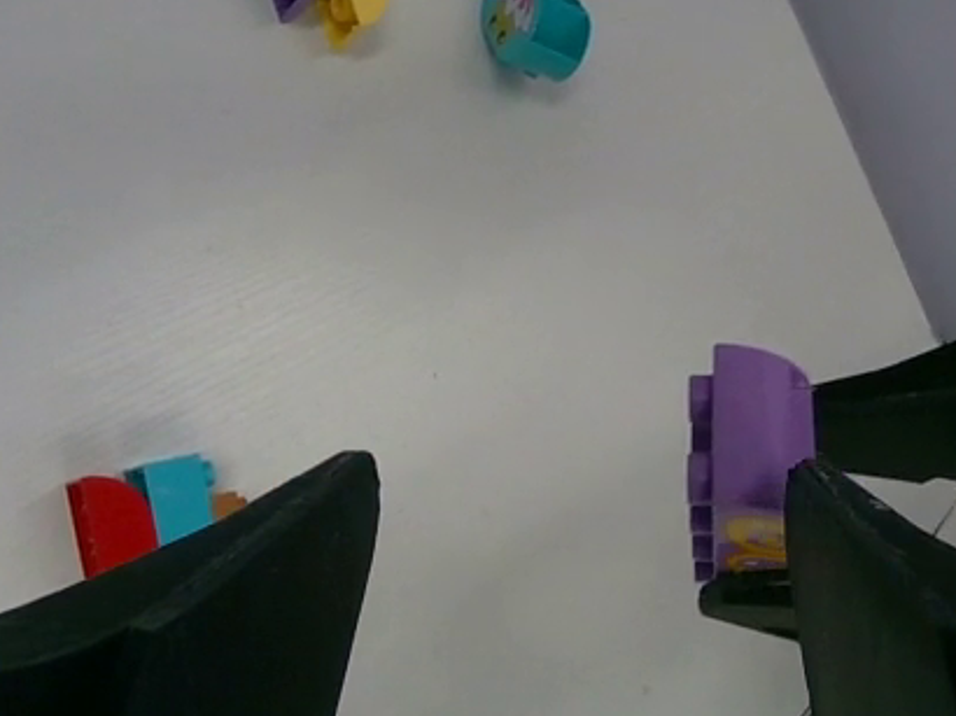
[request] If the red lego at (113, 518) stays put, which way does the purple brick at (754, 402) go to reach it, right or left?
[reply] Left.
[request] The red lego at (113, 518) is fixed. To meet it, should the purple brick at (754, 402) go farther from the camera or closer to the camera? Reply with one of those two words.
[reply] Farther.
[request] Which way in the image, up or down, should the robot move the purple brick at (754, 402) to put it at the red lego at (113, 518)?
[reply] Down.
